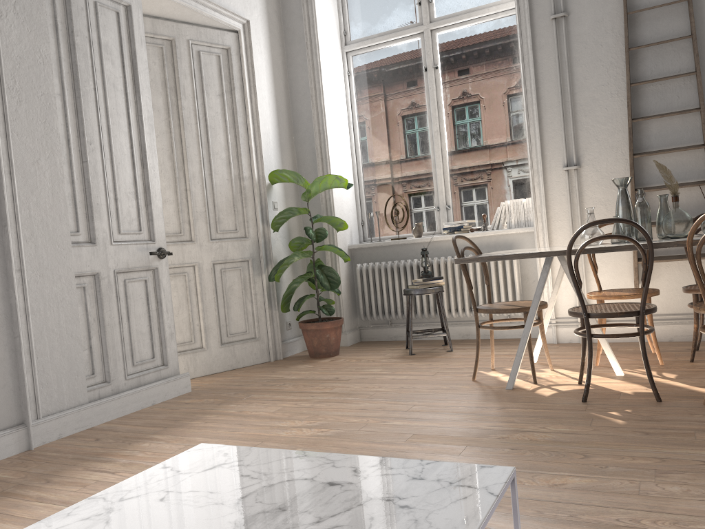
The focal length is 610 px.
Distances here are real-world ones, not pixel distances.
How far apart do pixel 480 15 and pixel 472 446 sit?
416 centimetres

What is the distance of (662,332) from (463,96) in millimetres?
2630

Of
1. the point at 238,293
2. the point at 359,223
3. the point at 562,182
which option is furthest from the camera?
the point at 359,223

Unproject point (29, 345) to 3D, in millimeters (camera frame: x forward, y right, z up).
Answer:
(3262, -1723, -404)

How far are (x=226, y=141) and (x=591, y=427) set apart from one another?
3.62 meters

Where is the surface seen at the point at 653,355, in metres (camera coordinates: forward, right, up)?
(4.05, 2.00, -0.57)

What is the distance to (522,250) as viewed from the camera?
3.97 m

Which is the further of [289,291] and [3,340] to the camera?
[289,291]

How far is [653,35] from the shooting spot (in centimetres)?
440

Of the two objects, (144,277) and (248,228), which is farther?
(248,228)

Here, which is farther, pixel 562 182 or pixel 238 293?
pixel 238 293

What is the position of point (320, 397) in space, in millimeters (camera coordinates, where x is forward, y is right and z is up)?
(3768, -198, -785)

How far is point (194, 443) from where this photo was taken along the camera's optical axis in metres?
3.02

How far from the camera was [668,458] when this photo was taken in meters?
2.27

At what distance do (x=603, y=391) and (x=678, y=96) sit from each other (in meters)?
2.39

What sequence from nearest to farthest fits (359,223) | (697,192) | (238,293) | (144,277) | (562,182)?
(144,277) < (697,192) < (562,182) < (238,293) < (359,223)

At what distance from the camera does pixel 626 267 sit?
4.59 meters

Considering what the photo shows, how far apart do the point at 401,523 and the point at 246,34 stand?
4.92 metres

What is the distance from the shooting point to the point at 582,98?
15.2 ft

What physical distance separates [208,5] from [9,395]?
3.23 m

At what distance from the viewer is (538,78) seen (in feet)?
15.7

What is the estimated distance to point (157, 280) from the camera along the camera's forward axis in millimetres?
4163

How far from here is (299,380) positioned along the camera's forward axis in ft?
14.2
